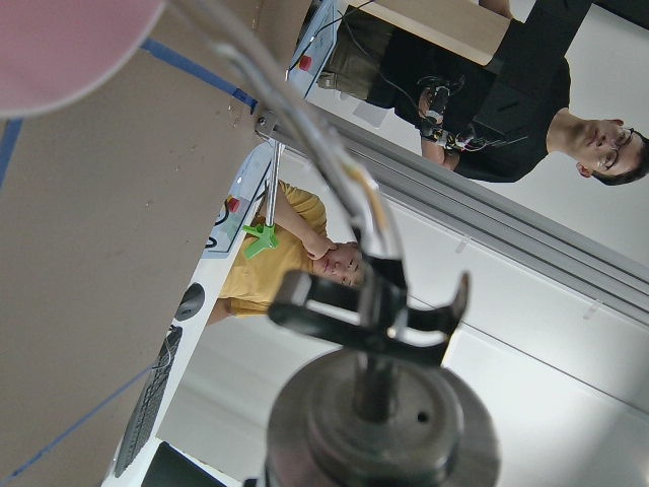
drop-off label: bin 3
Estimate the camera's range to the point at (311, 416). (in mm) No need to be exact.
Approx. 175 millimeters.
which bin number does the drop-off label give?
The label gives bin 3.
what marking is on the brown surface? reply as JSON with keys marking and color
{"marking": "tape lines", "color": "blue"}
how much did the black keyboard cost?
Can't tell the keyboard's price from the photo.
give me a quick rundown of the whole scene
The view is tilted, with a blurry metal mechanism close to the camera and a brown surface with blue tape lines on the left. Two people are in the background, one in a black top and glasses and one in a yellow shirt, against white walls. A keyboard sits near the edge of a white table at lower left.
